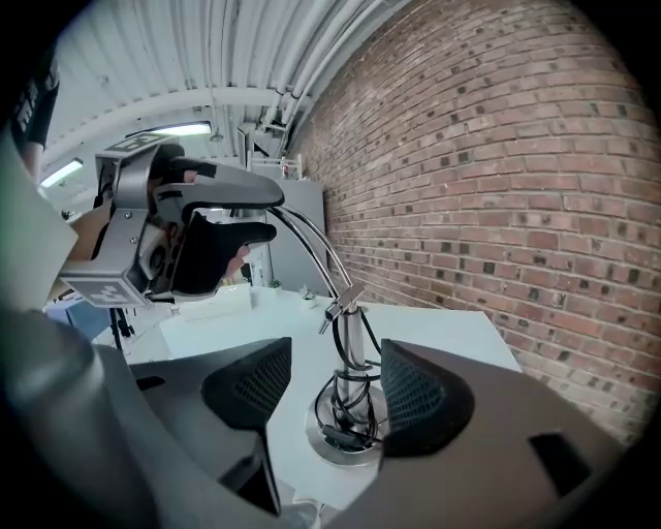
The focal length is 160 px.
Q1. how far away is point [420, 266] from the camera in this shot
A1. roughly 697 mm

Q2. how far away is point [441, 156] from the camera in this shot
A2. roughly 497 mm

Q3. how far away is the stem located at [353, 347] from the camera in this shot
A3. roughly 142 mm

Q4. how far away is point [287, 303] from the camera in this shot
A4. roughly 706 mm

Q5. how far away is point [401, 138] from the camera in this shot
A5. roughly 637 mm

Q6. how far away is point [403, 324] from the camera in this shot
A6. roughly 463 mm

